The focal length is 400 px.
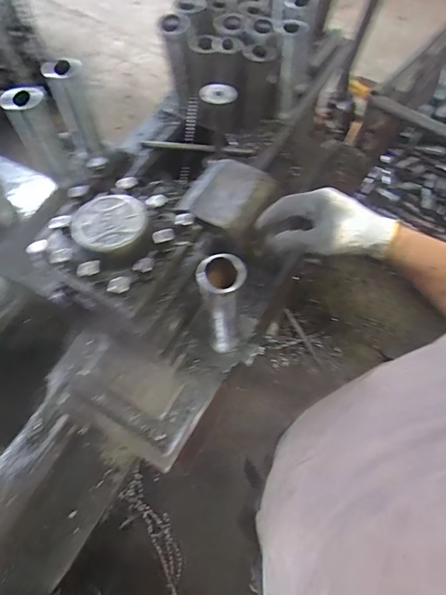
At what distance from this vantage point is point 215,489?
1370mm

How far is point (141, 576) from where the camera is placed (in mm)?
1202

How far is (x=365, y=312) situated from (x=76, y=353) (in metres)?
1.23

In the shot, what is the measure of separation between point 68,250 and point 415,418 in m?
0.39

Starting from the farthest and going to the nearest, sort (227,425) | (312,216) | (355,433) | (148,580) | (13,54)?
(13,54) > (227,425) > (148,580) > (312,216) > (355,433)

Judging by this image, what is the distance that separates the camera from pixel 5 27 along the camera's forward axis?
175.3cm

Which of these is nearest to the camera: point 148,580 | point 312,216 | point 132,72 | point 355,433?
point 355,433

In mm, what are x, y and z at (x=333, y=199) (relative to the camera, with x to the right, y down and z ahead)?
(129, -114, 462)

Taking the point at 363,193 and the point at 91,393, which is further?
the point at 363,193

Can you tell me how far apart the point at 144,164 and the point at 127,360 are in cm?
46.1

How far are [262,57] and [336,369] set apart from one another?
1095 mm

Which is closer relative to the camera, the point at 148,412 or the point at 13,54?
the point at 148,412

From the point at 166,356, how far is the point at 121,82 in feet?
7.25

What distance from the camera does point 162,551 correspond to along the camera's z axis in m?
1.25

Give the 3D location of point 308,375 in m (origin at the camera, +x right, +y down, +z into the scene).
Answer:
(0.316, 0.289, 1.475)

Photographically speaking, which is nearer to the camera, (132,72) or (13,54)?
(13,54)

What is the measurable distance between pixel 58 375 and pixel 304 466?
1.406 feet

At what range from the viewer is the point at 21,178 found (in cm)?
71.6

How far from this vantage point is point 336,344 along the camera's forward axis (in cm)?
157.2

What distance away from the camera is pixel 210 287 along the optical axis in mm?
449

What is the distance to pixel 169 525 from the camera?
1.29m

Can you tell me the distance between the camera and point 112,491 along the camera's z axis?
0.63 m

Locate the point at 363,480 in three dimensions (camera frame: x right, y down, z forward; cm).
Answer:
(10.6, 13.8, 30.0)
